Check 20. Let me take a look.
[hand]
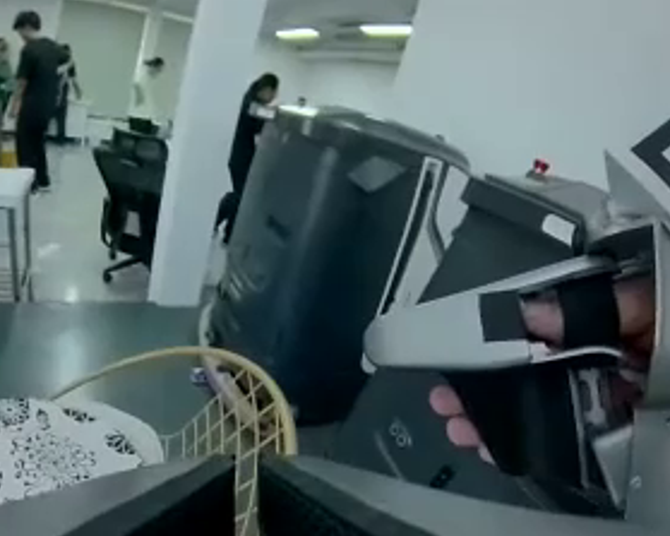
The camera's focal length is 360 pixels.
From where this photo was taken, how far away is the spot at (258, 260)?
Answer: 1.132 m
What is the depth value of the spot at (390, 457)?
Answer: 0.716 m
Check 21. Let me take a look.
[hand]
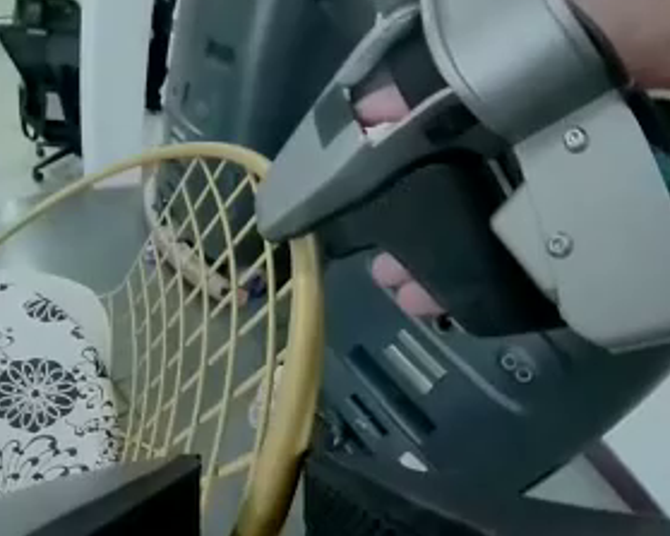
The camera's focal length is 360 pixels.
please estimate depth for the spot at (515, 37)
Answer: 0.084 m
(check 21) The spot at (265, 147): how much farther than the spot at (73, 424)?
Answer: 0.590 m
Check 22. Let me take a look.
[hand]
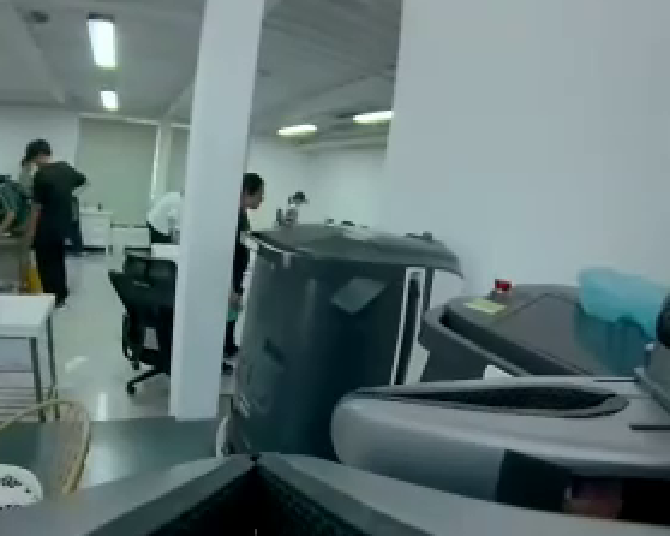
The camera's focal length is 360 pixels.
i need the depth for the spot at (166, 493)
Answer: 0.070 m
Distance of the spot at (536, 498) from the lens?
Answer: 0.073 m
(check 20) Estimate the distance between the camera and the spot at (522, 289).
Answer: 0.134 m
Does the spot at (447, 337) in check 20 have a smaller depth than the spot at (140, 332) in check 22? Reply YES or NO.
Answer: YES
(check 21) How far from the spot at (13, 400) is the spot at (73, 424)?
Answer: 0.072 m
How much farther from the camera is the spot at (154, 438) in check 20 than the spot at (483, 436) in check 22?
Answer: 0.434 m
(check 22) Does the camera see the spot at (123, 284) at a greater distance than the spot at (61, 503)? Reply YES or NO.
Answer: YES
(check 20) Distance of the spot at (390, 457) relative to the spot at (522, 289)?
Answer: 0.700 m
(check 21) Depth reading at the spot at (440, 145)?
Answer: 0.119 m
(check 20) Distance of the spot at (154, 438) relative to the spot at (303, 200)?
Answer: 0.685 m
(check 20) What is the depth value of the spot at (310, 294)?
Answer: 1.026 m
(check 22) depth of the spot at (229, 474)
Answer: 0.089 m
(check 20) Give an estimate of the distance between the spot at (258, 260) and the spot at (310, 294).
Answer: 0.227 m
